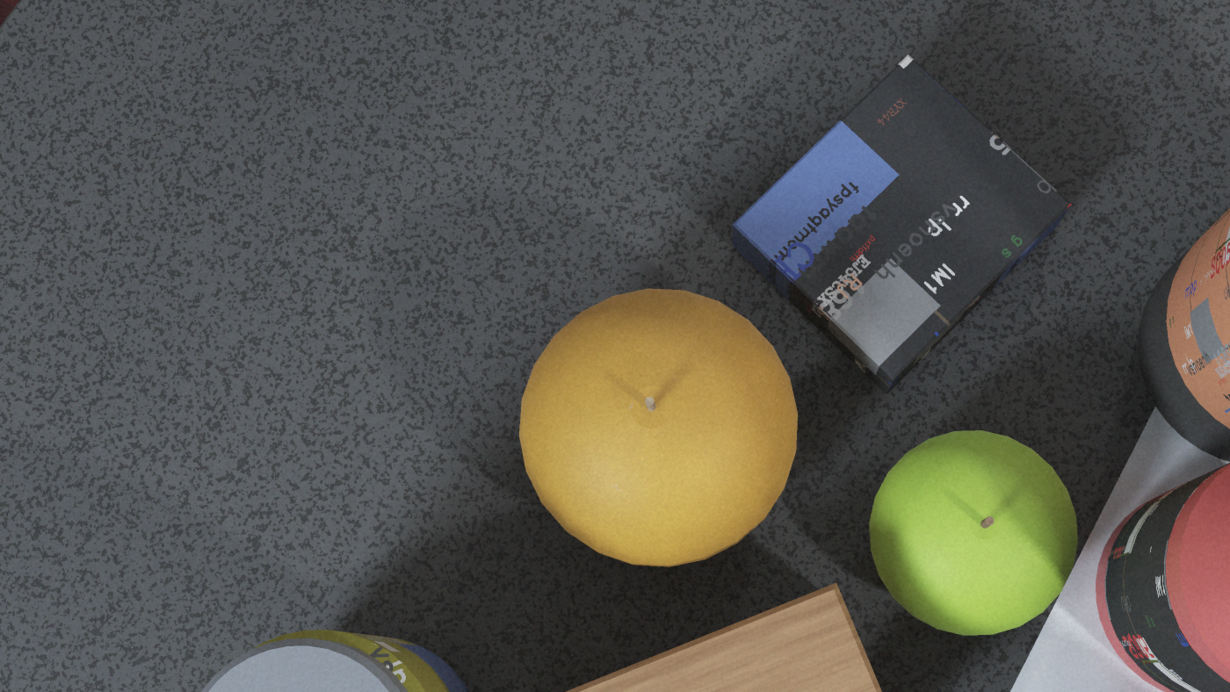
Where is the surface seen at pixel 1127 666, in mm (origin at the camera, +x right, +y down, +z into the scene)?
(160, 100, 540)

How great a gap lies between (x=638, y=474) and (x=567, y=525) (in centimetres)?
3.6

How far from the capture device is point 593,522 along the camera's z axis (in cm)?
50.1

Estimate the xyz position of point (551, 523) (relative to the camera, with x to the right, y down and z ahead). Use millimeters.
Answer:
(-21, 58, 563)

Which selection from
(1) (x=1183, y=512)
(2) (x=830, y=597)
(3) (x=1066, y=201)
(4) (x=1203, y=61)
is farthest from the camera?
(4) (x=1203, y=61)

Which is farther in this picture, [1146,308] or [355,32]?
[355,32]

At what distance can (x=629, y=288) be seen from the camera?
576 millimetres

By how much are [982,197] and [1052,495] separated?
0.099 m

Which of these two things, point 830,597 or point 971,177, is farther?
point 971,177

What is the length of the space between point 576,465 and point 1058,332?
0.173 m

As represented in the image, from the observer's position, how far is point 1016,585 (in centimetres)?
49.7

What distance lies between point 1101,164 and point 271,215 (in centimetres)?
27.8

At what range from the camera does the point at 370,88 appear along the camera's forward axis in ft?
1.956

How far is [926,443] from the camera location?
523 millimetres

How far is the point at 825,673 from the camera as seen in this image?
1.575 ft

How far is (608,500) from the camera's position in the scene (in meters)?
0.494

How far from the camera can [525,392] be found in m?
0.519
